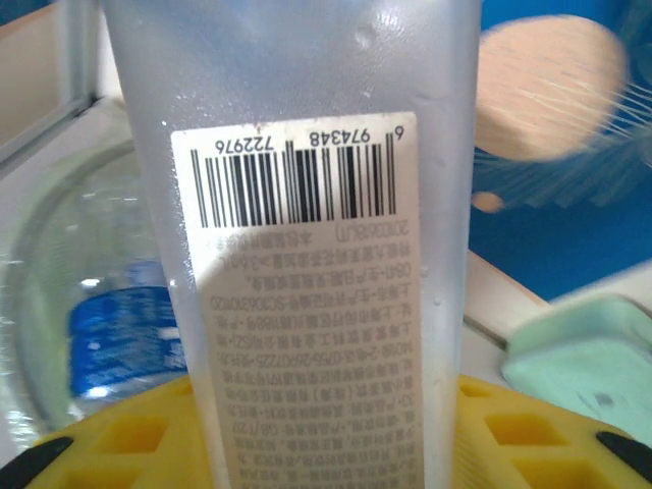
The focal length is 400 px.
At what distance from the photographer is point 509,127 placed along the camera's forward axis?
46.9 centimetres

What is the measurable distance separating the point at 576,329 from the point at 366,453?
0.669 m

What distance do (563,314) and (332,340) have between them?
2.346 feet

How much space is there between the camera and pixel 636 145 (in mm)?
438

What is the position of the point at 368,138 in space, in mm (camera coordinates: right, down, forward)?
(6, -15, 56)

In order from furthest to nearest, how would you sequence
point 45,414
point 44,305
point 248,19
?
point 44,305
point 45,414
point 248,19

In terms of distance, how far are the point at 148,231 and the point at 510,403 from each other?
0.694 feet

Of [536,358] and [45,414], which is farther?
[536,358]

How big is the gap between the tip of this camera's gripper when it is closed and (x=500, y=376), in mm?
718

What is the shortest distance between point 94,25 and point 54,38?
0.051 meters

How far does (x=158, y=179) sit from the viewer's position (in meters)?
0.059

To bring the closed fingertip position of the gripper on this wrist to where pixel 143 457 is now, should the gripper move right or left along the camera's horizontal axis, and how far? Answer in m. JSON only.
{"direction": "left", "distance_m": 0.028}

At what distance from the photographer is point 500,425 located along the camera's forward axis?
0.215 feet

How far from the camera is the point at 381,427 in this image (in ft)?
0.199

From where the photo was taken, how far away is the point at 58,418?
0.181 metres

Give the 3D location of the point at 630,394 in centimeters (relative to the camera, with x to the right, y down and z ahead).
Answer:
(45.1, 22.4, 58.9)

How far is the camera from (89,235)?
23.1cm

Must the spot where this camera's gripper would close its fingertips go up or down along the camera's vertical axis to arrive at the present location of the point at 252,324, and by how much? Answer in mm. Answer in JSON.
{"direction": "up", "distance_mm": 23}

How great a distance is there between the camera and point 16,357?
0.185m

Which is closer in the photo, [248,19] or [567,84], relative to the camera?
[248,19]

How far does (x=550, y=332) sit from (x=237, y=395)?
0.712 m

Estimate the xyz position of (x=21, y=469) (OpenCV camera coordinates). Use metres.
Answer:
(-0.042, 0.031, 0.055)

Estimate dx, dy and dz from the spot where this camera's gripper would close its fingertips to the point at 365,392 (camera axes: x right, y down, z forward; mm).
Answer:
(4, -13, -34)

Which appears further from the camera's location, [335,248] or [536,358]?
[536,358]

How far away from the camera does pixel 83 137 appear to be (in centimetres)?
56.8

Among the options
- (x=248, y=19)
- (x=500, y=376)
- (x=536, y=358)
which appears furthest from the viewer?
(x=500, y=376)

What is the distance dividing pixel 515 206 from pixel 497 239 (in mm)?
70
